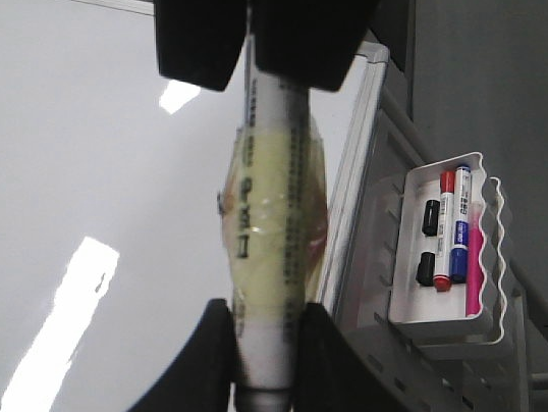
distance camera pixel [316, 52]
Tell me briefly. The distance between the lens and pixel [316, 52] is 10.3 cm.
Work out how far pixel [221, 383] is from the camera's viewpoint. Tell me briefly. Pixel [221, 383] has a depth from the camera of 8.3 cm.
Which is closer to where the photo was taken from, pixel [150, 405] or pixel [283, 127]? Tell me briefly. Measured from the camera, the closer of pixel [150, 405] and pixel [283, 127] is pixel [150, 405].
Of the two, pixel [144, 71] and pixel [334, 46], which is closest to the camera? Tell me briefly. Measured from the camera, the closer of pixel [144, 71] and pixel [334, 46] is pixel [334, 46].
What distance is there between pixel [440, 189] and pixel [150, 405]? Tell me briefly. The direct distance between pixel [440, 189] and pixel [150, 405] works out to 52.6 cm.
Say whether pixel [440, 189] is located less than 140 cm from the camera that shot this. True or false? true
Give me the direct distance from pixel [144, 71] to pixel [334, 46]. Tell me briefly. The Euclidean distance from pixel [144, 71] to pixel [334, 46] measures 39.8 cm.
